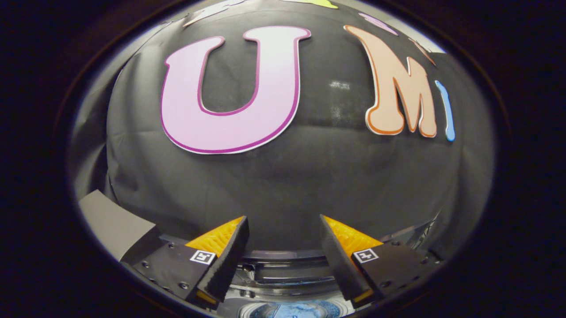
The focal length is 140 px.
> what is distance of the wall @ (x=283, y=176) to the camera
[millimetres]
Roughly 241mm.
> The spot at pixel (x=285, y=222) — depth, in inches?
Roughly 10.6in.
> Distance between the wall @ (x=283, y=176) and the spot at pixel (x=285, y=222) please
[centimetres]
Roughly 11.2cm.
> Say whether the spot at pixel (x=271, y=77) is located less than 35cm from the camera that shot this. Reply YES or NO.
YES.
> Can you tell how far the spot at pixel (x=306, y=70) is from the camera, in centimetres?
Roughly 18.3cm.
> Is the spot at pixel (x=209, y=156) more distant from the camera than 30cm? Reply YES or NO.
NO.
